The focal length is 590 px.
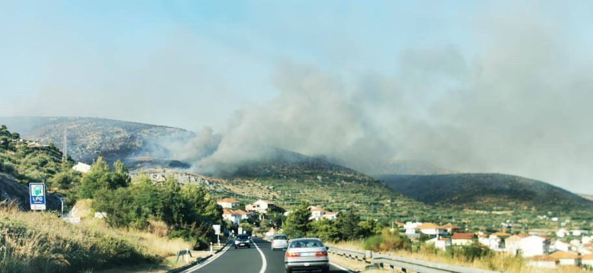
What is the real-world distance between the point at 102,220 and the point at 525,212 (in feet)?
144

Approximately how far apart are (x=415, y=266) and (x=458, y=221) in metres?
59.0

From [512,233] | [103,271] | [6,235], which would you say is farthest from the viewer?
[512,233]

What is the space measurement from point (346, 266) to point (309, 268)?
5.71m

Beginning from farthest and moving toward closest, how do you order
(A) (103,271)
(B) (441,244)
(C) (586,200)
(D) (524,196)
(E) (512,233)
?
(D) (524,196)
(C) (586,200)
(E) (512,233)
(B) (441,244)
(A) (103,271)

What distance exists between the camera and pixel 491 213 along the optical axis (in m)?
72.7

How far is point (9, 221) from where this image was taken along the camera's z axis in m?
19.7

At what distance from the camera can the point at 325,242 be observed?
216 feet

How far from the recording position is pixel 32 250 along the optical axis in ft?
61.0

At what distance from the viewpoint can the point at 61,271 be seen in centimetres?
1945

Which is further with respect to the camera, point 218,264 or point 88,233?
point 218,264

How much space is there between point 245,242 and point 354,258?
29.9 metres

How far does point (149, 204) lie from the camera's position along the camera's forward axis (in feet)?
183

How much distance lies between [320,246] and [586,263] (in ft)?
33.4

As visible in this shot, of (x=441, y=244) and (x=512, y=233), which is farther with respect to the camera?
(x=512, y=233)

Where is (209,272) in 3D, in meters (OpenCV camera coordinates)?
(-3.92, 6.12, 26.50)

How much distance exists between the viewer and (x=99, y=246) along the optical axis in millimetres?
25109

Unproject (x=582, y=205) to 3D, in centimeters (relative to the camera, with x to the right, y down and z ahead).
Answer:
(2699, 646, 5534)

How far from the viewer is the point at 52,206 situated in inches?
2151

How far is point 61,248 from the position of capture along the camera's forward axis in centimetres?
2078

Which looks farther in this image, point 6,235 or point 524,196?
point 524,196

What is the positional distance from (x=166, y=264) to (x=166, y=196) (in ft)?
96.7

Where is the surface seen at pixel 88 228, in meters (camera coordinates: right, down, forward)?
(-9.69, 4.29, 27.39)
